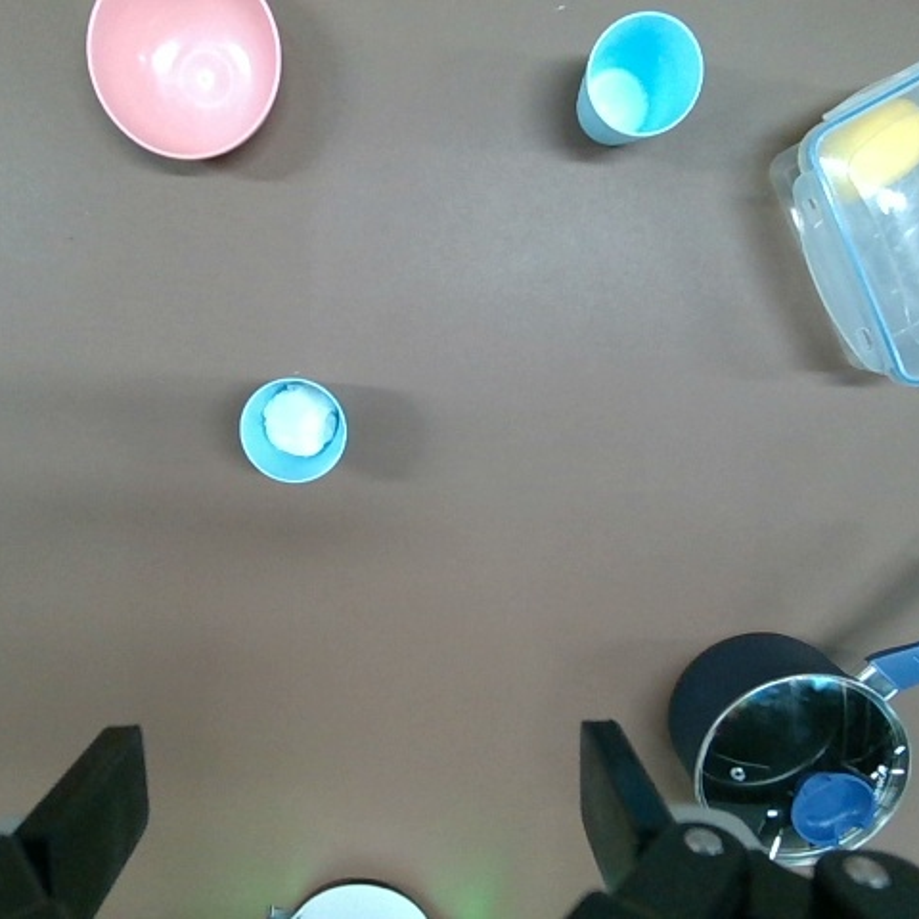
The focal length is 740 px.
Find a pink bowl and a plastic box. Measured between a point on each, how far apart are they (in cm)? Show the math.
Pink bowl: at (186, 71), depth: about 54.6 cm
Plastic box: at (900, 192), depth: about 52.1 cm
Gap in the image plane: about 52.4 cm
Depth gap = 54.6 - 52.1 = 2.5 cm
Straight-line distance = sqrt(gap in the image plane^2 + depth gap^2) = sqrt(52.4^2 + 2.5^2) = 52.5 cm
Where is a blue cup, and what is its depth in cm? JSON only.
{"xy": [642, 85], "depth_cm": 55.2}
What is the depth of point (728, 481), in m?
0.623
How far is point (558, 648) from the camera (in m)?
0.658
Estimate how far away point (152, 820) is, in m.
0.698
